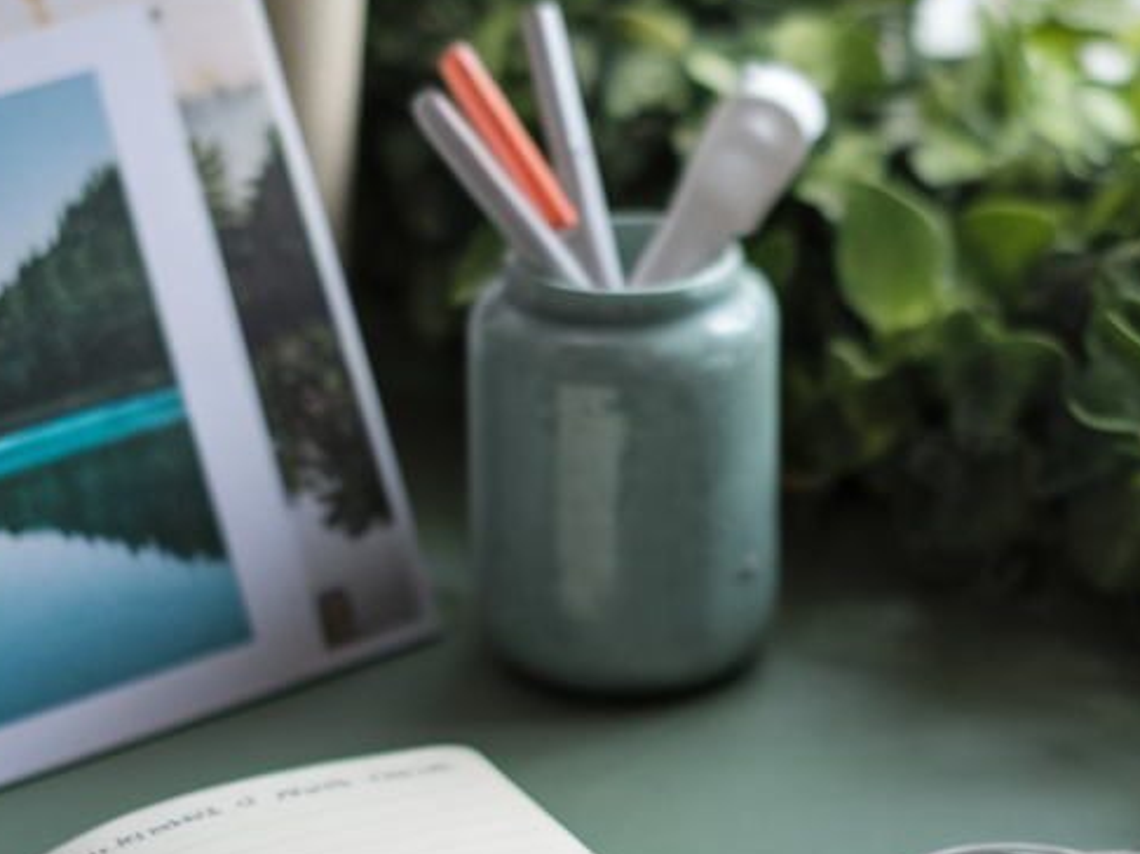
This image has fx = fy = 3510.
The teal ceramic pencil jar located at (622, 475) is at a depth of 55.7 cm.
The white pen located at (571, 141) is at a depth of 56.5 cm.
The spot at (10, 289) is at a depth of 55.4 cm.
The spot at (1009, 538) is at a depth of 60.5 cm.
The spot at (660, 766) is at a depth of 56.1 cm.
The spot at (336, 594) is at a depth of 58.8 cm.
